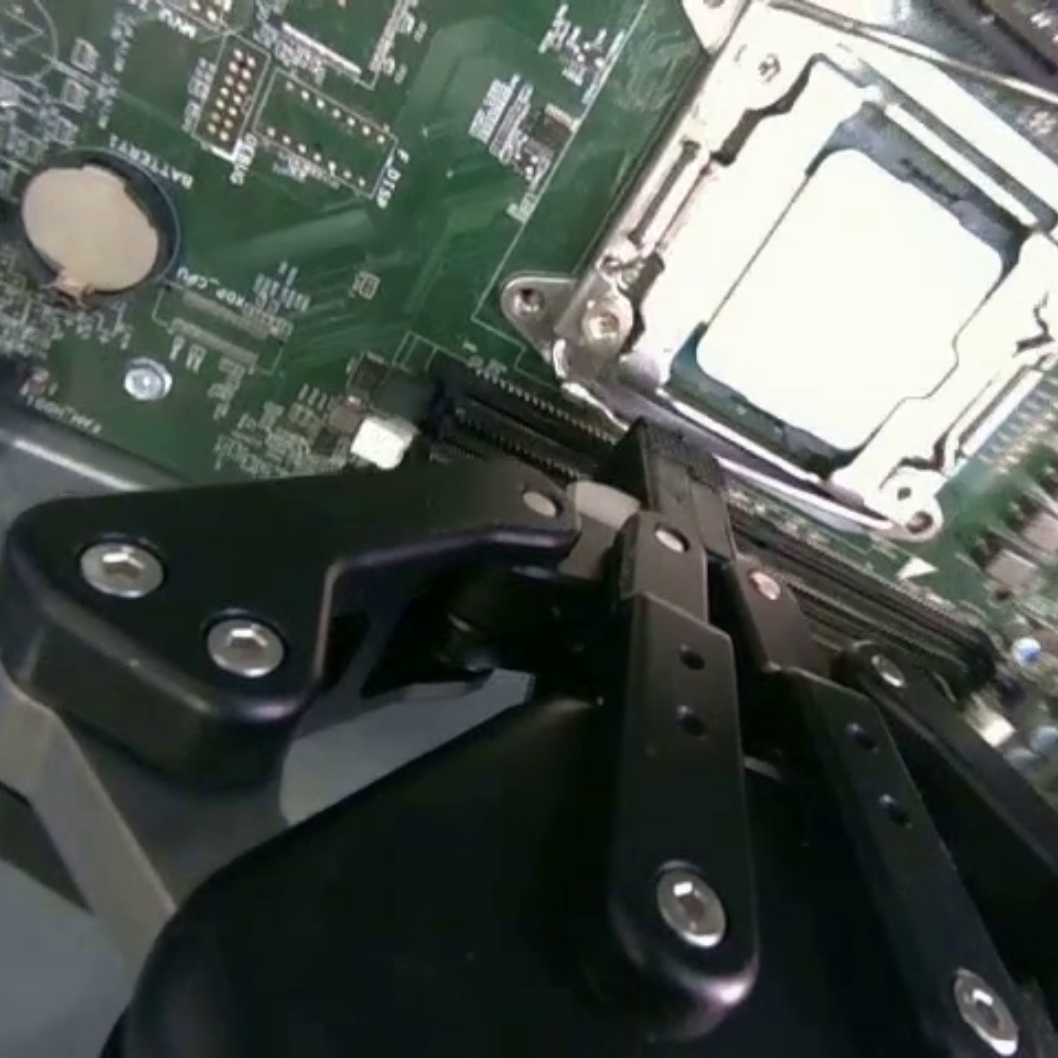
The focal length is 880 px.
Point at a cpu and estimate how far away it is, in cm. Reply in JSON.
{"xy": [849, 274], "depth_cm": 14.9}
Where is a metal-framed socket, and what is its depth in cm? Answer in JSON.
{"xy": [651, 245], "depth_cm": 14.6}
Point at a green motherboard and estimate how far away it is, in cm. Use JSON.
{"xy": [344, 199], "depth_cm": 14.4}
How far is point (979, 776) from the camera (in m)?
0.11
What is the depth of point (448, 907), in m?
0.06
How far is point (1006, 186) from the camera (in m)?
0.15
